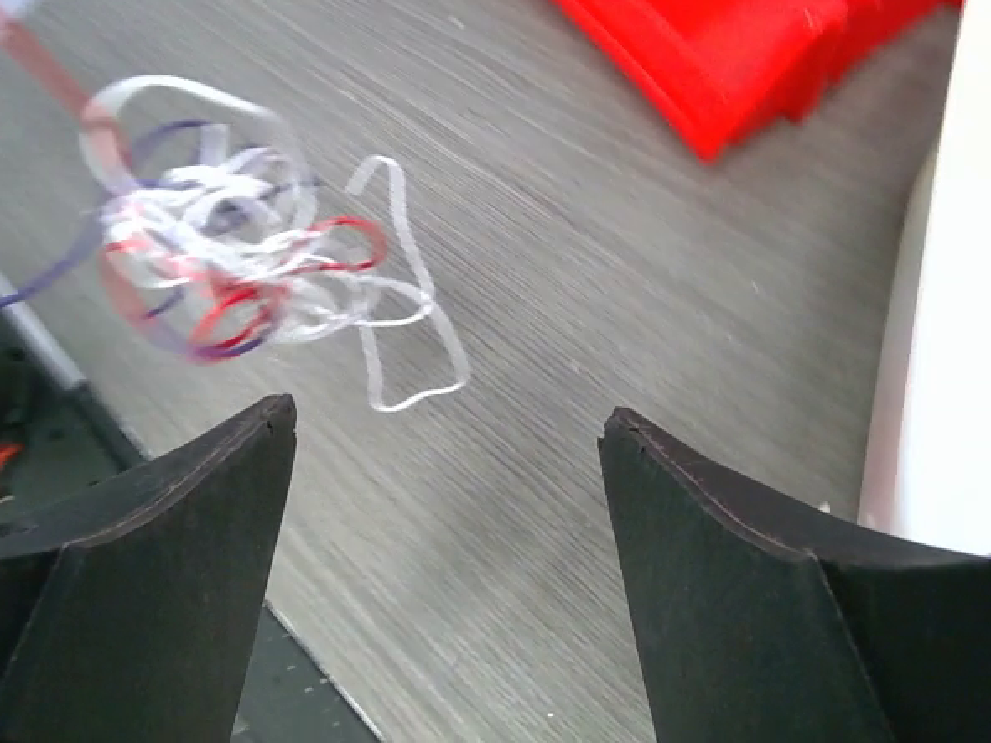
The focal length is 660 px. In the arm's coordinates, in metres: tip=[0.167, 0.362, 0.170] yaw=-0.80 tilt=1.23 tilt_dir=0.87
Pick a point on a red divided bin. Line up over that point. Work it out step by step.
Red divided bin: pixel (731, 29)
Going straight down, the gripper lands at: (540, 492)
Gap right in the image ≈ 0.104 m
Gap up in the image ≈ 0.219 m
Image right, in the arm's axes = (cos(yaw), sin(yaw)) = (cos(-0.80), sin(-0.80)) = (0.697, -0.717)
Image up, in the arm's axes = (-sin(yaw), cos(yaw)) = (0.717, 0.697)
Move = gap right · image right + gap up · image up = 0.104 · (0.697, -0.717) + 0.219 · (0.717, 0.697) = (0.230, 0.078) m
New position = tip + move = (0.167, 0.362) + (0.230, 0.078) = (0.397, 0.440) m
Length of the move = √(0.230² + 0.078²) = 0.243 m
Lined up before the move (within 0.02 m)? 0.243 ≥ 0.02, so no
